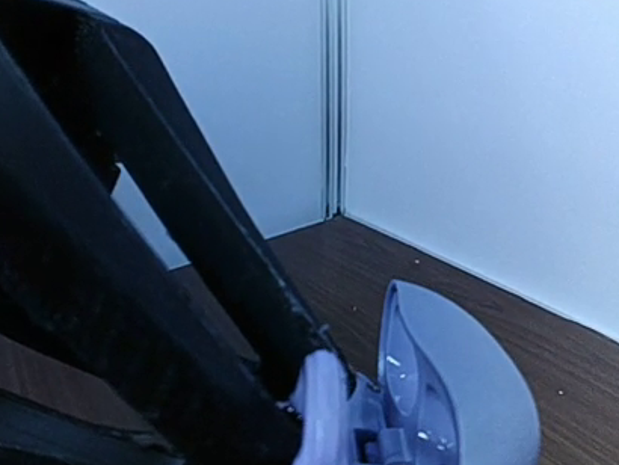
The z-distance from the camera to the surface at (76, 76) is 8.1 cm.
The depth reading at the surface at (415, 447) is 6.9 cm.
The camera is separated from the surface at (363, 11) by 77.3 cm.
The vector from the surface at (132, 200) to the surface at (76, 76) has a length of 63.6 cm.
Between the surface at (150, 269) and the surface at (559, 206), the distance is 63.5 cm.
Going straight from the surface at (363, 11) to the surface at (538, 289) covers 50.2 cm.
